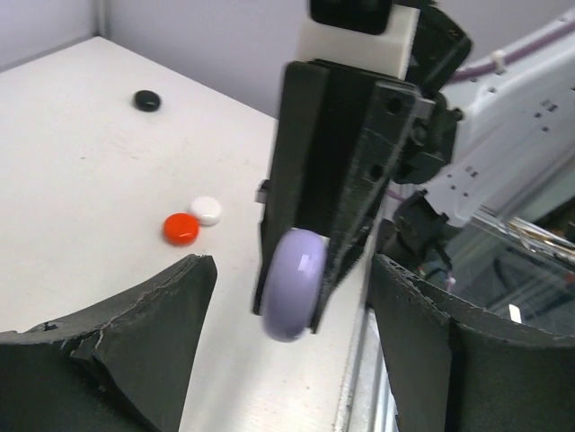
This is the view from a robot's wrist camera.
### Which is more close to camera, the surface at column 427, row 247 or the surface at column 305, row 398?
surface at column 305, row 398

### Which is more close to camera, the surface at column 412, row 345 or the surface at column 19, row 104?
surface at column 412, row 345

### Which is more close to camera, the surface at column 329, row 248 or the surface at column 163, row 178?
surface at column 329, row 248

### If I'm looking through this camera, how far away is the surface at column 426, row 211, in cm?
48.3

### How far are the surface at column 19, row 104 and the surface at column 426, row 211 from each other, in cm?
65.2

